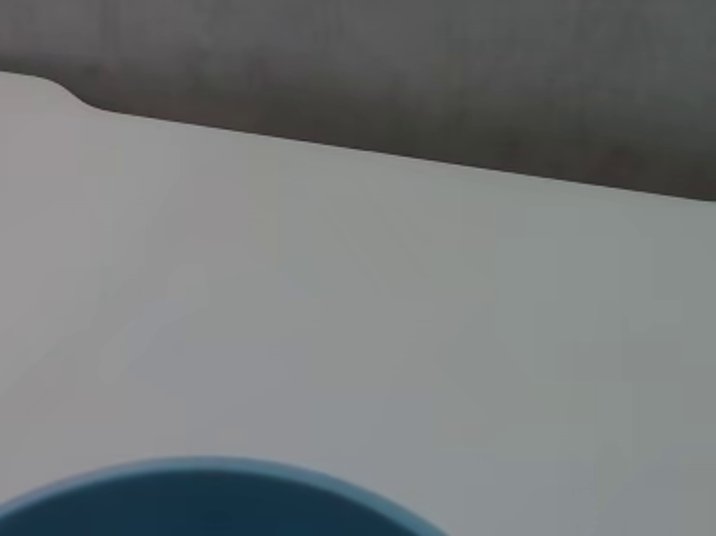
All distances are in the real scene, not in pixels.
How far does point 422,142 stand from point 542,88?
6.6 cm

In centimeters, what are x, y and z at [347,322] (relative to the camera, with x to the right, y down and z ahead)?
(-0.4, 2.0, 43.8)

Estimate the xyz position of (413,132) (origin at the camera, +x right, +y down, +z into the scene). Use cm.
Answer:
(2.7, -6.5, 56.4)

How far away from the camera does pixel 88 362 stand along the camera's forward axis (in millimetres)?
423

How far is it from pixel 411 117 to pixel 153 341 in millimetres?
191

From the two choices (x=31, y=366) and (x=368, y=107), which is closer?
(x=31, y=366)

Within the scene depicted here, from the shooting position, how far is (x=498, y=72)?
1.746ft

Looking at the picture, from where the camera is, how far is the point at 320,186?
50.8 centimetres

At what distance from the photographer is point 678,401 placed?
0.404 m

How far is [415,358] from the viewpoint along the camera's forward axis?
42.2 centimetres

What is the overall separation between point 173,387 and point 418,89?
0.209 m

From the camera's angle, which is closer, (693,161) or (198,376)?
(198,376)

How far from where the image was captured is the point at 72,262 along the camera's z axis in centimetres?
46.9

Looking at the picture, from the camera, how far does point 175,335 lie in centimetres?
43.4

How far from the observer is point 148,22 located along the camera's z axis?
570 mm

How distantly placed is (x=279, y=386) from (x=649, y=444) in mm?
126

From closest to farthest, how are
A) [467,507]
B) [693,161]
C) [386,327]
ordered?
[467,507], [386,327], [693,161]

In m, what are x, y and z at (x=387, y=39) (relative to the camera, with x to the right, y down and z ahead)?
(0.014, -0.105, 0.537)

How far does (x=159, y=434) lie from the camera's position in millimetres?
395

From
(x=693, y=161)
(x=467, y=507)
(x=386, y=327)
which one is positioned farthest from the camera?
(x=693, y=161)

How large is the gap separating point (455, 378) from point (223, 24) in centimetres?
23.4

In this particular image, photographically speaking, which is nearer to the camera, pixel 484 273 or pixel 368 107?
pixel 484 273

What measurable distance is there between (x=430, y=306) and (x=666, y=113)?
0.157 m
